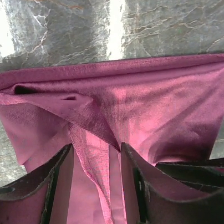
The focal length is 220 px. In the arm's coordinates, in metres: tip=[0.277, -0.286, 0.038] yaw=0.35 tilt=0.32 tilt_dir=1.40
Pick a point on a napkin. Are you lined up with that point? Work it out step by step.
Napkin: pixel (140, 104)
Spot straight below the gripper: (93, 138)
Error right in the picture ≈ 0.037 m
Error up in the picture ≈ 0.019 m
Picture right, in the arm's axes = (cos(yaw), sin(yaw)) = (cos(0.35), sin(0.35)) = (0.939, 0.343)
Picture up, in the arm's axes = (-sin(yaw), cos(yaw)) = (-0.343, 0.939)
Move = error right * picture right + error up * picture up = 0.037 * (0.939, 0.343) + 0.019 * (-0.343, 0.939) = (0.028, 0.031) m
Goal = tip + move = (0.277, -0.286) + (0.028, 0.031) = (0.305, -0.255) m
Length of the move = sqrt(0.028^2 + 0.031^2) = 0.042 m
Lined up (within 0.02 m)? 0.042 >= 0.02, so no
